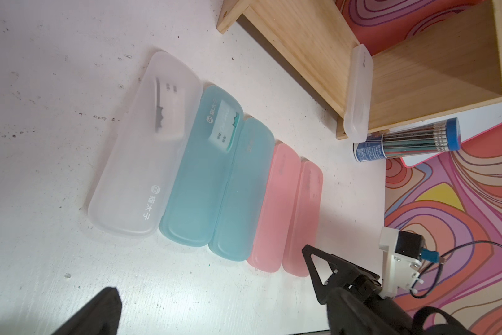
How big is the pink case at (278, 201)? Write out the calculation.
Actual size ≈ 22.0 cm
Endpoints: (262, 270), (291, 148)
Apparent size = √((291 − 262)² + (270 − 148)²) = 125 px
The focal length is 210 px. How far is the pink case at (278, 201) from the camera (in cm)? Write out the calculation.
Distance from the camera = focal length × actual size / apparent size = 210 × 22.0 / 125 = 37.0 cm
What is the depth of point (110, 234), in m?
0.231
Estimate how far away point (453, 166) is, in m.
0.654
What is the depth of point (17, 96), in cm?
19.3
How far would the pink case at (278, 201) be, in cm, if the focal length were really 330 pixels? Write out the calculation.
Distance from the camera = focal length × actual size / apparent size = 330 × 22.0 / 125 = 58.1 cm
